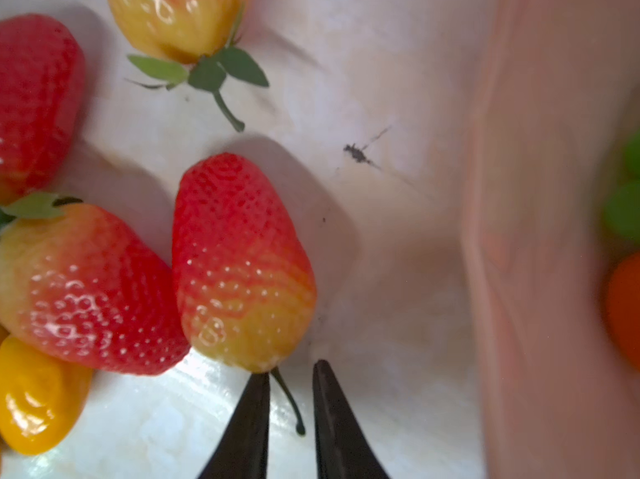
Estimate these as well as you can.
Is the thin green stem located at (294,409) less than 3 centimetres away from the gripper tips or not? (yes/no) Yes
